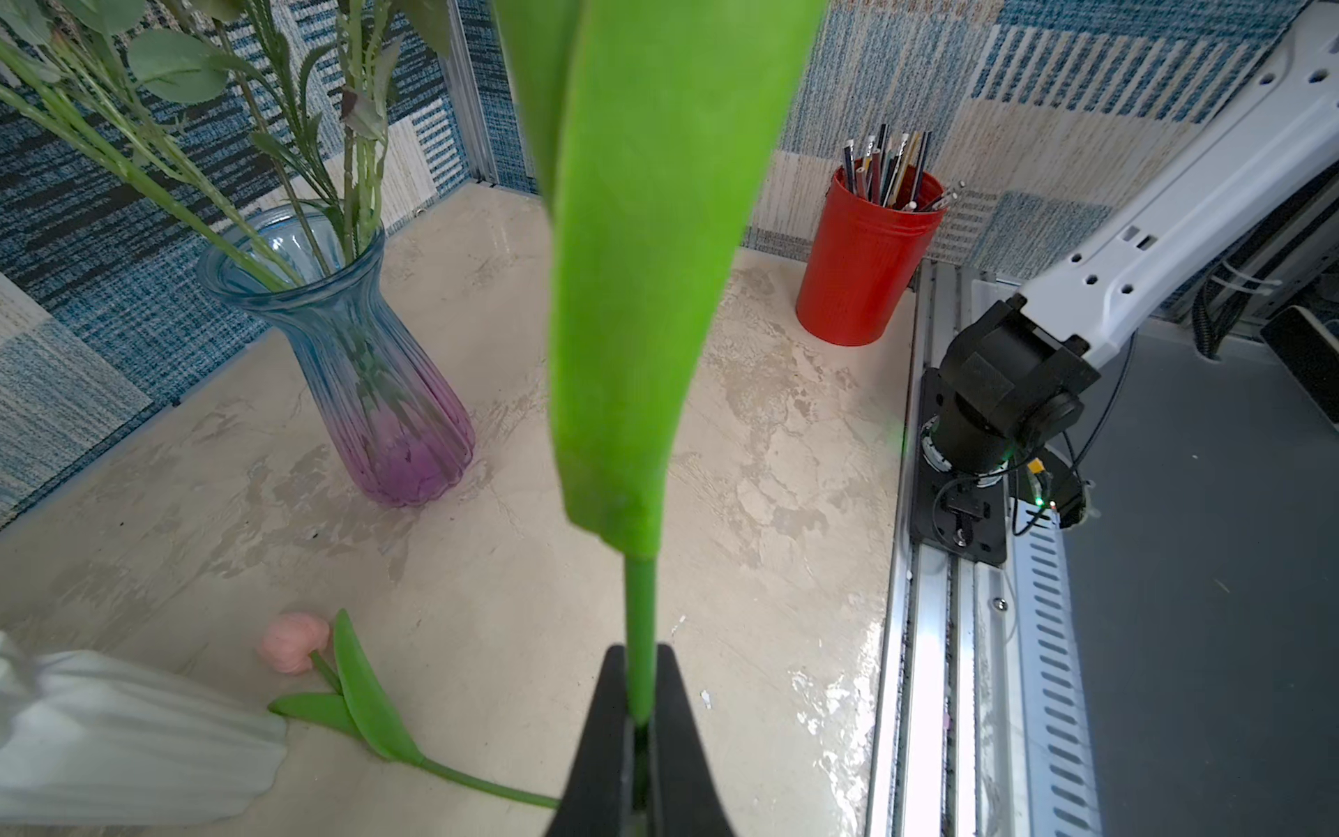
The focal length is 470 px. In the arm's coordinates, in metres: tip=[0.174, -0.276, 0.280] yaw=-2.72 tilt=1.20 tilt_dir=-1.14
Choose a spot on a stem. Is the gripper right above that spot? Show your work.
Stem: pixel (639, 568)
Going straight down, the gripper lands at: (648, 670)
Error right in the image ≈ 0.000 m
Error up in the image ≈ 0.007 m
Image right, in the arm's axes = (cos(yaw), sin(yaw)) = (cos(-2.72), sin(-2.72)) = (-0.912, -0.409)
Image up, in the arm's axes = (-sin(yaw), cos(yaw)) = (0.409, -0.912)
Move = error right × image right + error up × image up = 0.000 × (-0.912, -0.409) + 0.007 × (0.409, -0.912) = (0.003, -0.006) m
Goal = tip + move = (0.174, -0.276) + (0.003, -0.006) = (0.177, -0.282) m
Distance to move = √(0.003² + (-0.006)²) = 0.007 m
Lined up (within 0.02 m)? 0.007 < 0.02, so yes
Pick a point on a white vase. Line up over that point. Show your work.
White vase: pixel (127, 745)
Going straight down, the gripper lands at: (648, 670)
Error right in the image ≈ -0.242 m
Error up in the image ≈ 0.009 m (measured in the arm's xy plane; from this camera angle, the point appears below the landing spot)
Image right, in the arm's axes = (cos(yaw), sin(yaw)) = (cos(-2.72), sin(-2.72)) = (-0.912, -0.409)
Image up, in the arm's axes = (-sin(yaw), cos(yaw)) = (0.409, -0.912)
Move = error right × image right + error up × image up = -0.242 × (-0.912, -0.409) + 0.009 × (0.409, -0.912) = (0.224, 0.091) m
Goal = tip + move = (0.174, -0.276) + (0.224, 0.091) = (0.398, -0.185) m
Distance to move = √(0.224² + 0.091²) = 0.242 m
Lined up already (within 0.02 m)? 0.242 ≥ 0.02, so no
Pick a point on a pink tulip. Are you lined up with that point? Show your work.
Pink tulip: pixel (300, 632)
Going straight down, the gripper lands at: (648, 670)
Error right in the image ≈ -0.246 m
Error up in the image ≈ 0.082 m
Image right, in the arm's axes = (cos(yaw), sin(yaw)) = (cos(-2.72), sin(-2.72)) = (-0.912, -0.409)
Image up, in the arm's axes = (-sin(yaw), cos(yaw)) = (0.409, -0.912)
Move = error right × image right + error up × image up = -0.246 × (-0.912, -0.409) + 0.082 × (0.409, -0.912) = (0.258, 0.026) m
Goal = tip + move = (0.174, -0.276) + (0.258, 0.026) = (0.432, -0.250) m
Distance to move = √(0.258² + 0.026²) = 0.259 m
Lined up (within 0.02 m)? 0.259 ≥ 0.02, so no
